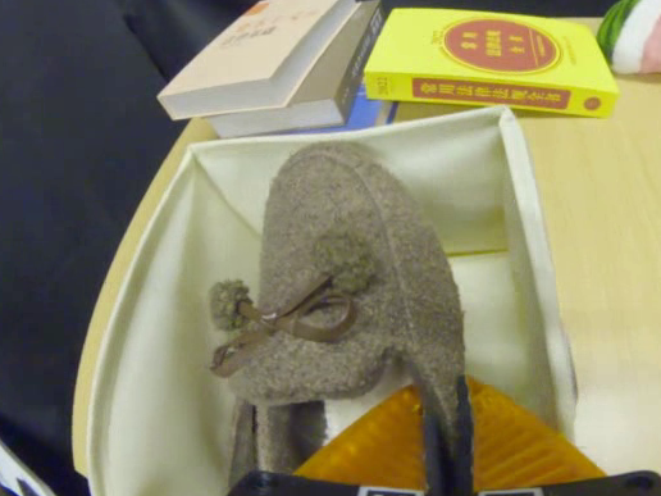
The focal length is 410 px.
The yellow book seen at [498, 62] sits 35.4 centimeters from the camera.
Seen from the camera, of the open cream storage box seen at [172, 331] and pixel [502, 30] the further one is pixel [502, 30].
The depth of pixel [422, 12] is 43.7 centimeters.
